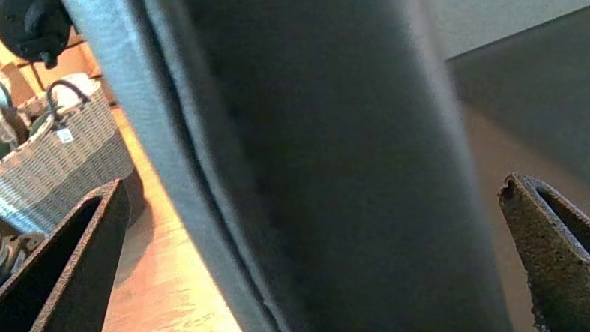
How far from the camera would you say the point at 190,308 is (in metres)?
1.048

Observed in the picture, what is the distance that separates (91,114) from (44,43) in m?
0.913

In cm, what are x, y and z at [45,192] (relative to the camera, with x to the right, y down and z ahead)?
(-62.9, 6.9, 120.3)

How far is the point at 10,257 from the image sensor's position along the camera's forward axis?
0.505 m

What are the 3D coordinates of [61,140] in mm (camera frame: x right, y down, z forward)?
(-602, -64, 1247)

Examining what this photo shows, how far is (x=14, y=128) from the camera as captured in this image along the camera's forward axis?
1.168 meters

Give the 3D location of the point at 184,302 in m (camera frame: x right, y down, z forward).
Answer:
(-0.250, 0.310, 1.069)

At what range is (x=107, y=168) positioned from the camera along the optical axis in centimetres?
135.9

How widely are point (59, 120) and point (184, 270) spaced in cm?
51.3

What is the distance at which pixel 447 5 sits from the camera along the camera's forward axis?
60.6 centimetres

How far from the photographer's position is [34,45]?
0.461 m

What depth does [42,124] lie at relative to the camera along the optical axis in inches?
49.12

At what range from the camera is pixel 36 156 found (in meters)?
1.186

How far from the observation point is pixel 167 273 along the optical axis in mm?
1170
